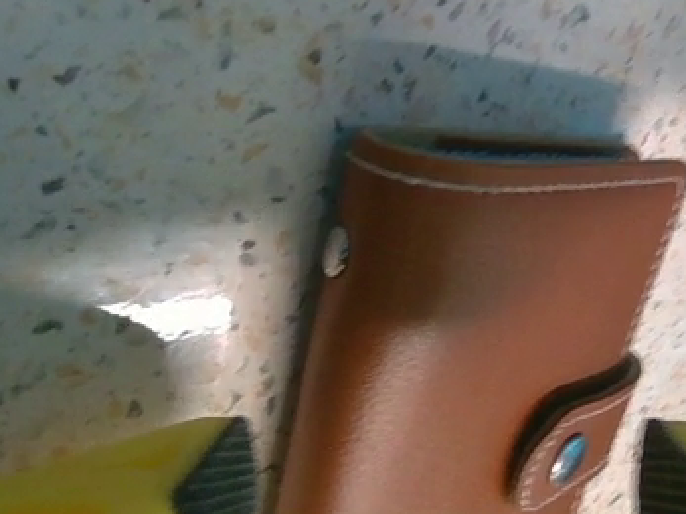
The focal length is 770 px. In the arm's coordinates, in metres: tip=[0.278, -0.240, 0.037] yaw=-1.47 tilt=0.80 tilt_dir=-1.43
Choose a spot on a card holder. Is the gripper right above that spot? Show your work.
Card holder: pixel (495, 263)
Where the gripper would land: (382, 411)
Error right in the picture ≈ 0.019 m
Error up in the picture ≈ 0.016 m
Picture right, in the arm's axes = (cos(yaw), sin(yaw)) = (cos(-1.47), sin(-1.47)) = (0.101, -0.995)
Picture up, in the arm's axes = (-sin(yaw), cos(yaw)) = (0.995, 0.101)
Move = error right · picture right + error up · picture up = 0.019 · (0.101, -0.995) + 0.016 · (0.995, 0.101) = (0.018, -0.017) m
Target = tip + move = (0.278, -0.240) + (0.018, -0.017) = (0.296, -0.257) m
Distance to move = √(0.018² + (-0.017)²) = 0.025 m
Lined up (within 0.02 m)? 0.025 ≥ 0.02, so no
